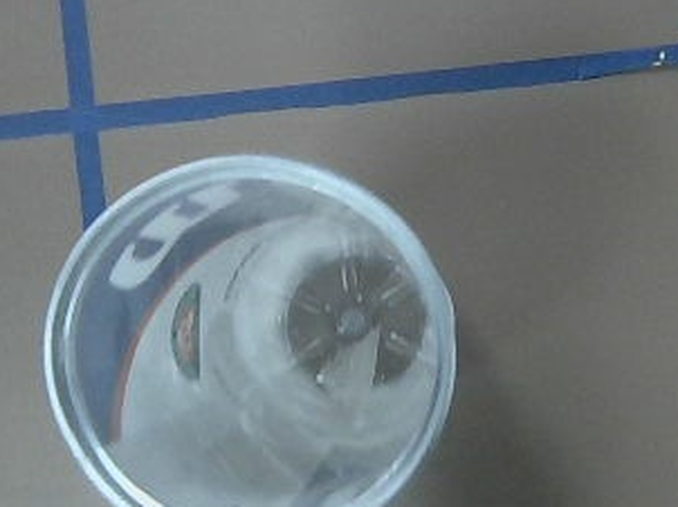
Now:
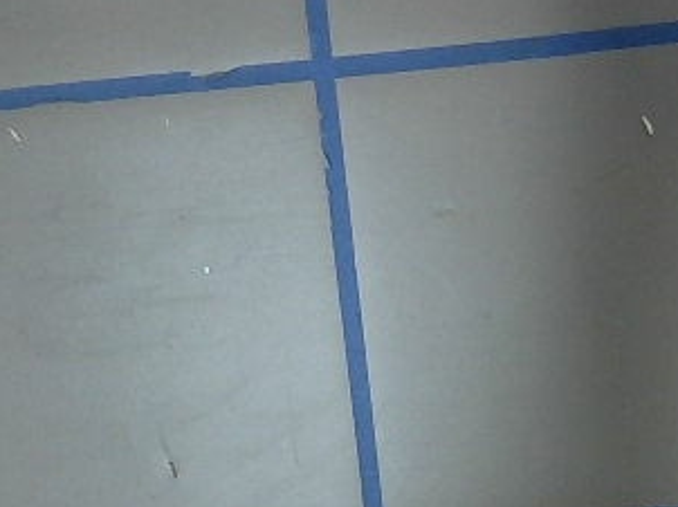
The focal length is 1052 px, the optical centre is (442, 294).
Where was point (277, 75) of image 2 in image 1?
out of view
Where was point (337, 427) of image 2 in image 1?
out of view
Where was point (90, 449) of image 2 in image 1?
out of view
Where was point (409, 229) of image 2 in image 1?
out of view
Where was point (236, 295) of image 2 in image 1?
out of view
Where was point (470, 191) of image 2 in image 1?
out of view
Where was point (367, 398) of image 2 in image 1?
out of view
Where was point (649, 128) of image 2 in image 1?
out of view
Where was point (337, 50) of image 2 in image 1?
out of view
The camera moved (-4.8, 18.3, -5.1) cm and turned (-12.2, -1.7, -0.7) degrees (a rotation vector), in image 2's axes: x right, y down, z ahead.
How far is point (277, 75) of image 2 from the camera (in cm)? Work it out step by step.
In image 1: out of view, so can't triangulate
Depth ≈ 49.6 cm
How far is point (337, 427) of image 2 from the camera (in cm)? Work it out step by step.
In image 1: out of view, so can't triangulate
Depth ≈ 53.4 cm
